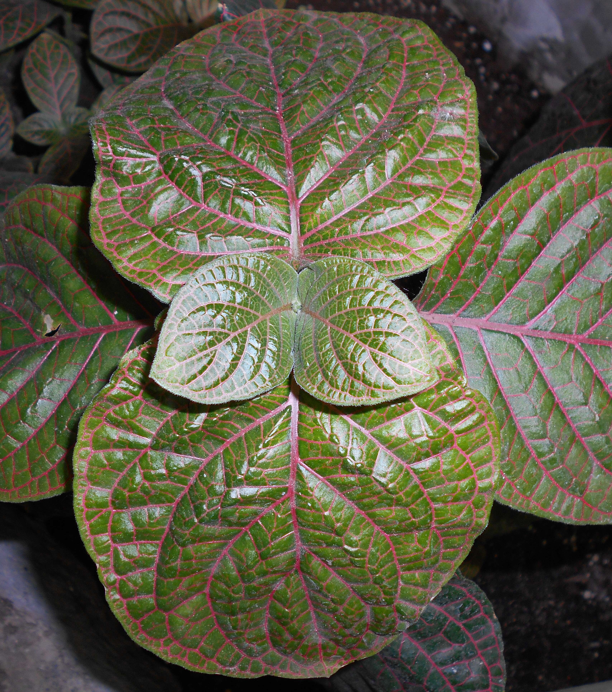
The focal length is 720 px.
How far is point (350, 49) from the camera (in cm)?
13.8
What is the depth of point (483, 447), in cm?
12.9
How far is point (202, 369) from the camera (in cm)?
11.3
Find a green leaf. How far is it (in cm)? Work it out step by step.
Position in the image: (278, 518)
Opposite edges: (81, 532), (489, 501)
Size in the image = sqrt((489 - 81)^2 + (532 - 501)^2) = 409 px
Actual size: about 7.4 cm
Distance from the camera = focal length * actual size / size in the image = 720 * 7.4 / 409 = 13.0 cm
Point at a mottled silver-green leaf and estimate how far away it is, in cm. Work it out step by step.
Position in the image: (230, 331)
Opposite edges: (180, 394), (282, 261)
Size in the image = sqrt((282 - 180)^2 + (394 - 261)^2) = 168 px
Actual size: about 2.7 cm
Distance from the camera = focal length * actual size / size in the image = 720 * 2.7 / 168 = 11.6 cm
